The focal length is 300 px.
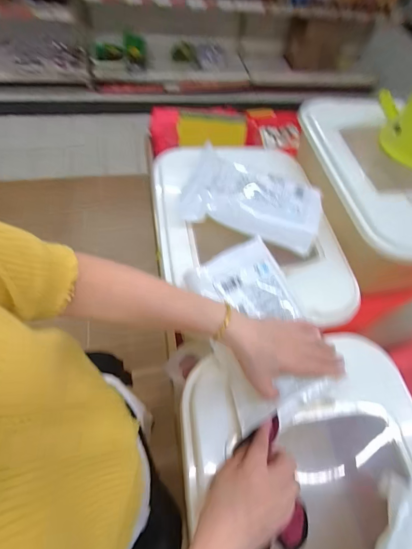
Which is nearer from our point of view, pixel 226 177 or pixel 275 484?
pixel 275 484

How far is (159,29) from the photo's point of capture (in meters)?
2.118

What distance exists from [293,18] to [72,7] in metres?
1.439

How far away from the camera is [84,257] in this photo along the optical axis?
38.1cm

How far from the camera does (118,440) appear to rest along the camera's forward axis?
0.343m

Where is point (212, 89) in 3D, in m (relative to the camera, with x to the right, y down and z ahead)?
(0.048, -1.435, 2.328)

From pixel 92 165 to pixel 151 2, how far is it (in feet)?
3.691

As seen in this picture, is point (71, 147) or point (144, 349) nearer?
point (144, 349)

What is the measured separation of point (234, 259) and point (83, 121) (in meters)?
2.159

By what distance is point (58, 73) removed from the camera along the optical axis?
2.224 metres

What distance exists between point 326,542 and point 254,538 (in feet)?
0.399

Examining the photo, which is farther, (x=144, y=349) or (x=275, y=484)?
(x=144, y=349)

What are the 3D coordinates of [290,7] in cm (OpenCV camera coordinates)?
(52.6, -165.6, 183.4)

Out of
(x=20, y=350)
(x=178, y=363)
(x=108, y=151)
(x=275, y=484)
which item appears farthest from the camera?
(x=108, y=151)

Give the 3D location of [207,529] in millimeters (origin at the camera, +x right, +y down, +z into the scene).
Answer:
(2, 256, 311)

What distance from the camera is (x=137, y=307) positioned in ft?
1.214

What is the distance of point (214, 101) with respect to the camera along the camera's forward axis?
2401 mm

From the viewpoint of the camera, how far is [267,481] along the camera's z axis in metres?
0.334

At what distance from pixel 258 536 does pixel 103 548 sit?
155mm

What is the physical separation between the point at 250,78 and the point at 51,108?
1431 millimetres

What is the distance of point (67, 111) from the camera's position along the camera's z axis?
7.051 feet

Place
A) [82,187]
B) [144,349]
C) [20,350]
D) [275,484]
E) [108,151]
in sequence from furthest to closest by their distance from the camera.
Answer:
[108,151], [82,187], [144,349], [275,484], [20,350]

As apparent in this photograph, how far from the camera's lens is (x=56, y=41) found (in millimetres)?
2116
